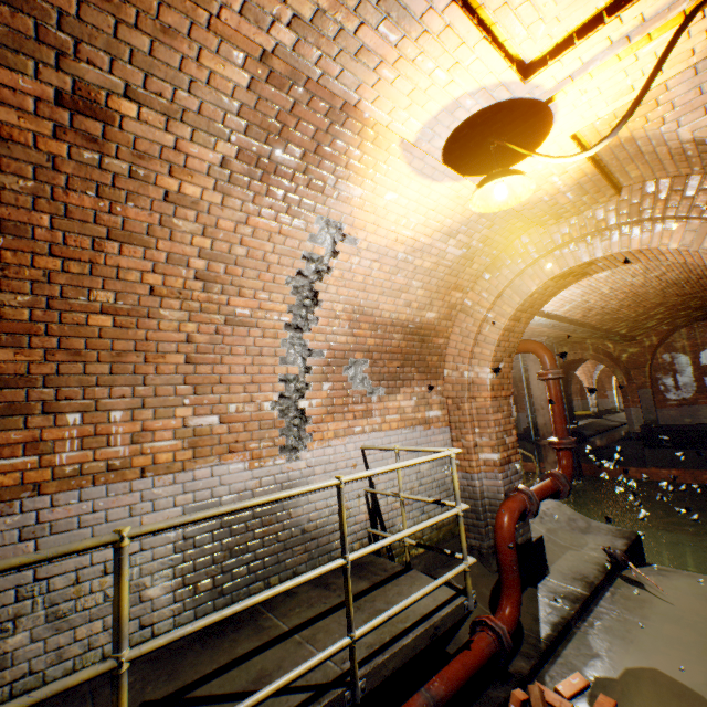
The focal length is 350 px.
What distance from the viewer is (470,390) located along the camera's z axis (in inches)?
212

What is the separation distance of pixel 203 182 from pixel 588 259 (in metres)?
4.30

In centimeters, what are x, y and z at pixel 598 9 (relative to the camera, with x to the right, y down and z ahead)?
(143, -201, 206)

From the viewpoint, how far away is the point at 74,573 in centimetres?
250

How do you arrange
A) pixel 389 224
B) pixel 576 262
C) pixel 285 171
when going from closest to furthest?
pixel 285 171 < pixel 389 224 < pixel 576 262

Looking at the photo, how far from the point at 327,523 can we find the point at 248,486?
106cm

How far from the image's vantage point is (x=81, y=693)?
7.67 feet

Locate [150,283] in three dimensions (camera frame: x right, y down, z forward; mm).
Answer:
(-1614, -558, 2814)

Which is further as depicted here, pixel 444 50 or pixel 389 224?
pixel 389 224

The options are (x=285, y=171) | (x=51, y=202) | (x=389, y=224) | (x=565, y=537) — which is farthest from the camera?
(x=565, y=537)

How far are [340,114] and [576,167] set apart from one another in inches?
91.0

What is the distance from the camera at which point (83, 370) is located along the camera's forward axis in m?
2.65

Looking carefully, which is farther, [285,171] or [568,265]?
[568,265]

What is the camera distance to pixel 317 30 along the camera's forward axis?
6.35ft

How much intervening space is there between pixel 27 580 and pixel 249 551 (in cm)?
156

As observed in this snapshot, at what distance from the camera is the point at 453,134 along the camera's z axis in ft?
9.12

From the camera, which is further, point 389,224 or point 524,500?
point 524,500

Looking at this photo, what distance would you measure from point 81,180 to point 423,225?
120 inches

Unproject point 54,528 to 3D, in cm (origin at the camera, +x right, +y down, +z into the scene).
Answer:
(-209, 122, 247)

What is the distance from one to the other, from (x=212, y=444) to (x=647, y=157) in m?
4.85

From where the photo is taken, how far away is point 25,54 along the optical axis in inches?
71.9

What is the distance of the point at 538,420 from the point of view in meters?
15.0

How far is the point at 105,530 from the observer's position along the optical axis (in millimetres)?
2646
